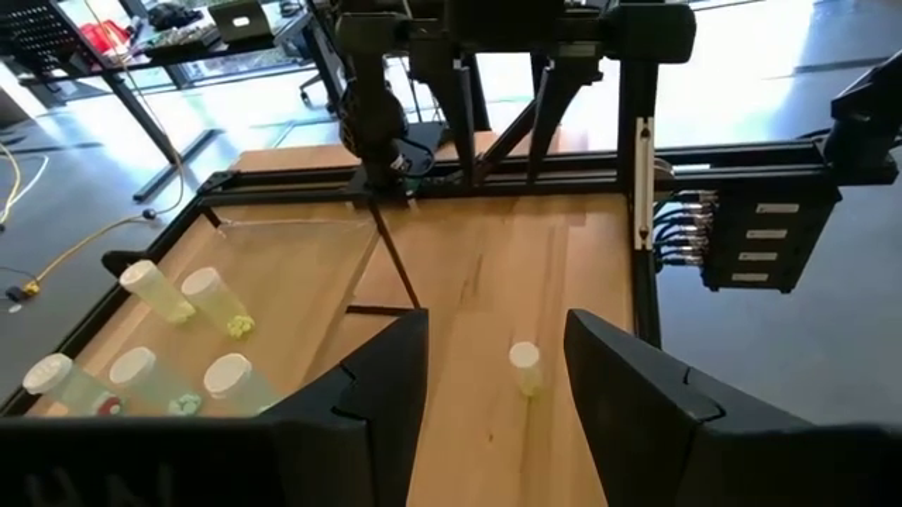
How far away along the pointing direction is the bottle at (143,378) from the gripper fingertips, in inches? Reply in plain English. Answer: In the gripper's forward direction, the gap from the tips to the bottle at (143,378) measures 5.8 inches.
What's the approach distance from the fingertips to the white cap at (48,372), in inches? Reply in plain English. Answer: Looking down the gripper's axis, the fingertips are behind the white cap at (48,372) by 6.3 inches.
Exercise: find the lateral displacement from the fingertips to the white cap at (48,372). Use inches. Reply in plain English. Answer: Lining my fingers up with the white cap at (48,372) takes a sideways move of 11.1 inches left.
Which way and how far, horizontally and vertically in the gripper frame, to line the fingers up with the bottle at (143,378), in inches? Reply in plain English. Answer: In the end effector's frame, pointing the fingers straight at the bottle at (143,378) calls for a shift of 8.3 inches left and 4.5 inches down.
